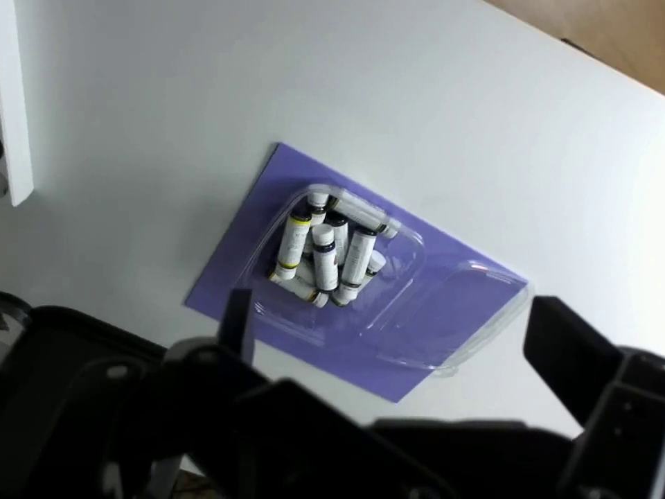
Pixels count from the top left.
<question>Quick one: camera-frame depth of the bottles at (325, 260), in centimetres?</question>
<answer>53.6 centimetres</answer>
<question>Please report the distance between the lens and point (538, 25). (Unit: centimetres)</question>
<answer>47.5 centimetres</answer>
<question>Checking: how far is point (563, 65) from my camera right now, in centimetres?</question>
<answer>46.8 centimetres</answer>
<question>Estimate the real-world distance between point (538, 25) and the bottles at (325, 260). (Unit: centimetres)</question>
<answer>29.4 centimetres</answer>
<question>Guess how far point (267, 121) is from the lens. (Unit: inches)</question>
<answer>19.6 inches</answer>
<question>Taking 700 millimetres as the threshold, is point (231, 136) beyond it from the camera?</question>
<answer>No</answer>
